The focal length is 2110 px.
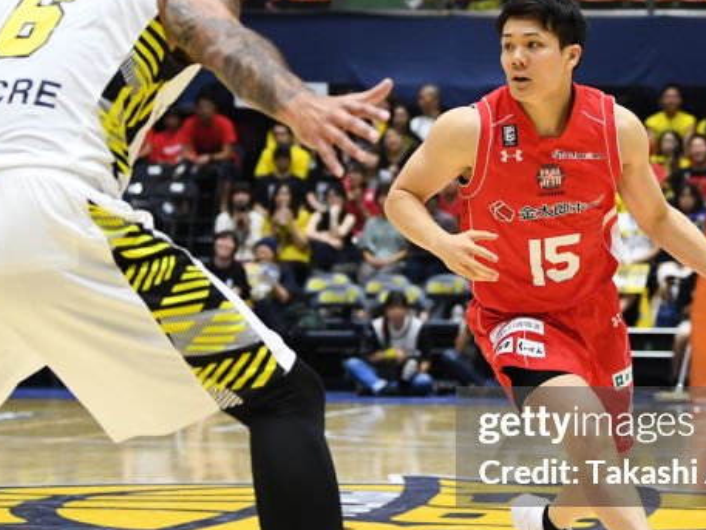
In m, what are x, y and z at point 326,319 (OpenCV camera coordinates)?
(-0.23, 0.47, 18.36)

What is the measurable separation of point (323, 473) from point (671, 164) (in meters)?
14.1

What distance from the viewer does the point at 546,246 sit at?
6650 millimetres

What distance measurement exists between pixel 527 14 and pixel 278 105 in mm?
2239

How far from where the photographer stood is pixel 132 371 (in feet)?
15.7

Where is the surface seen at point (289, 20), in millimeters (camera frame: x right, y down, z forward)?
(-598, -2304, 19873)

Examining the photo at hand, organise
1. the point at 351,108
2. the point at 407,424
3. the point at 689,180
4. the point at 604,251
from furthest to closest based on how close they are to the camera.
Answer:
the point at 689,180 > the point at 407,424 > the point at 604,251 > the point at 351,108

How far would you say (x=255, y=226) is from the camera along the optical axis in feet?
61.7

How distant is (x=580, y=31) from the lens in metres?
6.55

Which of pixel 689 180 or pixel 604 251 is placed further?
pixel 689 180

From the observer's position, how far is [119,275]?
186 inches

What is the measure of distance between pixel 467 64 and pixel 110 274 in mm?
14878

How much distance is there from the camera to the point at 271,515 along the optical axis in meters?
4.79

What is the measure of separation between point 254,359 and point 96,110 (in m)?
0.69

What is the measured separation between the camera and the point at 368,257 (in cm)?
1857

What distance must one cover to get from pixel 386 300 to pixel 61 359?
13.2m

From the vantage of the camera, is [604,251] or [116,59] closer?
[116,59]

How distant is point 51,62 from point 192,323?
0.70 meters

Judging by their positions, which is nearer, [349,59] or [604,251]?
[604,251]

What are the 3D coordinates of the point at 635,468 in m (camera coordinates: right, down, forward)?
(1.58, 1.14, 11.79)

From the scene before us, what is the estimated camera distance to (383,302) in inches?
713

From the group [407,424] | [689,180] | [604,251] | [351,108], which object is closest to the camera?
[351,108]

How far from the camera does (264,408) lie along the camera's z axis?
15.8 feet
